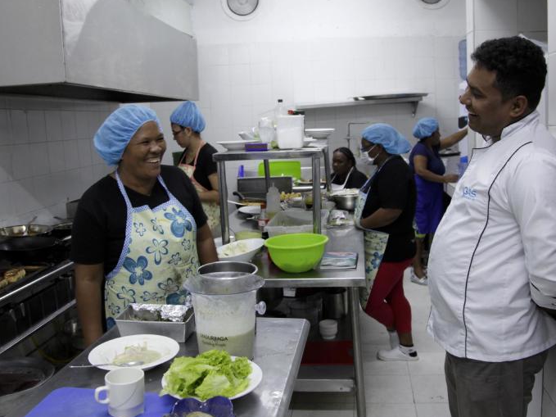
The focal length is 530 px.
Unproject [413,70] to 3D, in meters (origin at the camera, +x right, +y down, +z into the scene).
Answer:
(1.63, -1.66, 6.21)

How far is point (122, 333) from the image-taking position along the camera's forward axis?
5.17ft

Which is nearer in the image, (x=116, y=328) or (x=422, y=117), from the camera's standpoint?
(x=116, y=328)

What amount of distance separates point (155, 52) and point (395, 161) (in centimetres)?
196

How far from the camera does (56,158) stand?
154 inches

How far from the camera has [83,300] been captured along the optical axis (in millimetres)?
1908

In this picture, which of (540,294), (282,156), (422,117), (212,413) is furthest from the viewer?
(422,117)

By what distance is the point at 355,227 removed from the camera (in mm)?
3463

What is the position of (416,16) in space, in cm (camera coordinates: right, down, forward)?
(166, -229, 615)

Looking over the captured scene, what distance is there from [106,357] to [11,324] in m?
1.45

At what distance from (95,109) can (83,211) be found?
2.86 metres

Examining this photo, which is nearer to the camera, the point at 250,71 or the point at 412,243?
the point at 412,243

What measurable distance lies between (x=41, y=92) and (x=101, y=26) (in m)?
0.66

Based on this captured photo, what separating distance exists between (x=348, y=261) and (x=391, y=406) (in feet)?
3.27

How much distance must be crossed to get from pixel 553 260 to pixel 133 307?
1.25m

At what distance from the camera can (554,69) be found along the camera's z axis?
179 centimetres

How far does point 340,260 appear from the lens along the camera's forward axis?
2.63 meters

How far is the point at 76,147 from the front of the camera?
4205 millimetres

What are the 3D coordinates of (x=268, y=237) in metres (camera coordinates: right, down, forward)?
(-0.05, 0.17, 3.07)

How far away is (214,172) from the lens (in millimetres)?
3693

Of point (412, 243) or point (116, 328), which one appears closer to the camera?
point (116, 328)

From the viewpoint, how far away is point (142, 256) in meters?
1.97

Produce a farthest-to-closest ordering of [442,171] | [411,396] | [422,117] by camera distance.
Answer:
[422,117] > [442,171] > [411,396]
